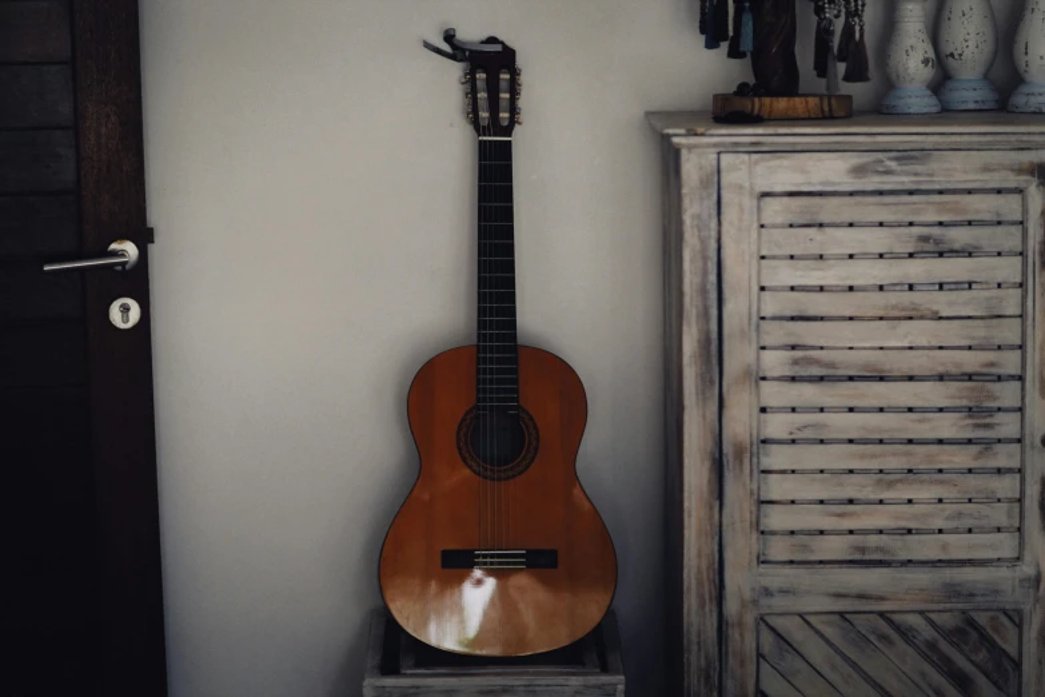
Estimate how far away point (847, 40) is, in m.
2.559
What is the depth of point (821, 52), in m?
2.592
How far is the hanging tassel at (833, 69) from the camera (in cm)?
260.9
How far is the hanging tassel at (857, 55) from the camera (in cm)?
253.9
